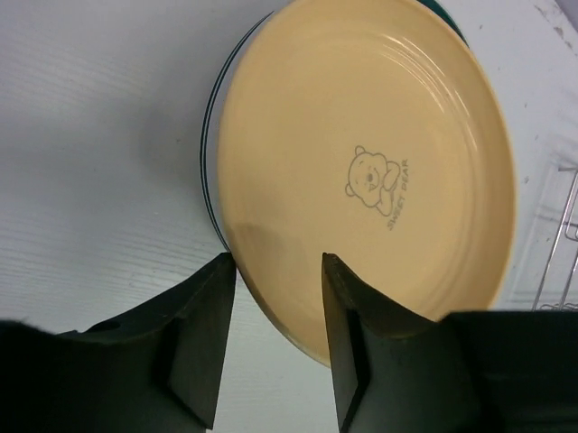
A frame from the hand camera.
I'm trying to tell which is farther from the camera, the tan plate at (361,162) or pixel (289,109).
It would be the tan plate at (361,162).

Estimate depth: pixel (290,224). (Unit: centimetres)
Its depth is about 17.4 centimetres.

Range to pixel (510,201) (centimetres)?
Roughly 22.6 centimetres from the viewpoint.

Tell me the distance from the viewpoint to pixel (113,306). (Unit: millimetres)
About 208 millimetres from the camera.

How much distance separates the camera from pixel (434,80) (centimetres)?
It's about 21.0 centimetres away.

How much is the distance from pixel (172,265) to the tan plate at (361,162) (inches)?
Best guess: 5.1 inches.

